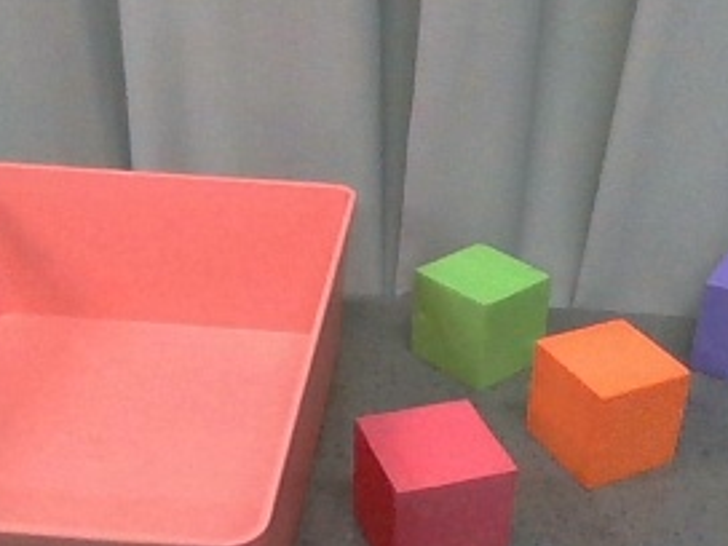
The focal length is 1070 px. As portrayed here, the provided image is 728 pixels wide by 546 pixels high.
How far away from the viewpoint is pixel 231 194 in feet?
2.184

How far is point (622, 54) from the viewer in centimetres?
68.6

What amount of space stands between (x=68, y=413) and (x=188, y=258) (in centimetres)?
12.9

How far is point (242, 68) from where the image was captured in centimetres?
70.6

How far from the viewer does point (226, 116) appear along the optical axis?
28.39 inches

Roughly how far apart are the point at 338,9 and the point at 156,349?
0.778 ft

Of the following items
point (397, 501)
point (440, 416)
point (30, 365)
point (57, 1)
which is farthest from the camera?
point (57, 1)

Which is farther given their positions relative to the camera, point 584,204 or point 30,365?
point 584,204

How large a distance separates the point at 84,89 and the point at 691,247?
41.6 centimetres

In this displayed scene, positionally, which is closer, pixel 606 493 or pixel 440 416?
pixel 440 416

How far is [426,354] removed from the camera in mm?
675

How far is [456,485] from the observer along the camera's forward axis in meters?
0.468

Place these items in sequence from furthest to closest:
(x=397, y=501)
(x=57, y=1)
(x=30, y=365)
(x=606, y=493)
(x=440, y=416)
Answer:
(x=57, y=1) → (x=30, y=365) → (x=606, y=493) → (x=440, y=416) → (x=397, y=501)

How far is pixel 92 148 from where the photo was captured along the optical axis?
755 millimetres

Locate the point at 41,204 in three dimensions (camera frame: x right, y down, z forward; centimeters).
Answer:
(-19.8, -4.0, 68.2)

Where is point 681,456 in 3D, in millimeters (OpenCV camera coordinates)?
(181, 104, 592)

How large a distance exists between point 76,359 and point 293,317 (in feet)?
0.449

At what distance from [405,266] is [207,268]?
0.451 ft

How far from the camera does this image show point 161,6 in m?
0.696

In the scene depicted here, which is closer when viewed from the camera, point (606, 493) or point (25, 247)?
point (606, 493)

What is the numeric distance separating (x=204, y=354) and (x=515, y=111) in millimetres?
247

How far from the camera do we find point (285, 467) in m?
0.404

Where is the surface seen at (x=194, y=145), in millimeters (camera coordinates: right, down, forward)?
(-112, -82, 733)
